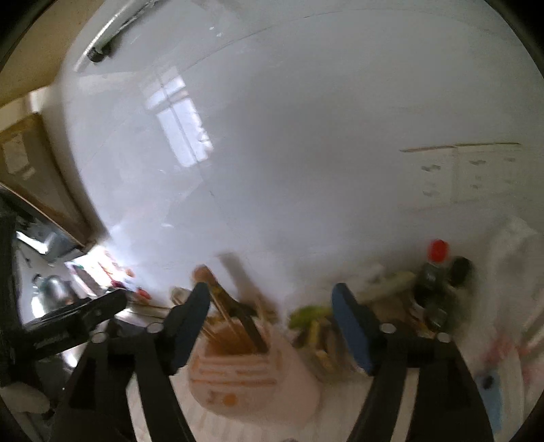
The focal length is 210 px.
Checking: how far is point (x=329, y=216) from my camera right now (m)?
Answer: 0.266 metres
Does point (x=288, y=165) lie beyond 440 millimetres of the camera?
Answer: No
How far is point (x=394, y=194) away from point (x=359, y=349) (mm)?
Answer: 215 millimetres
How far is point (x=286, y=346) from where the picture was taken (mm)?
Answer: 216 millimetres
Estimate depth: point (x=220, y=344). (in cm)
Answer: 24.8 centimetres
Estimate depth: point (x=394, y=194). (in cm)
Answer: 22.8 centimetres
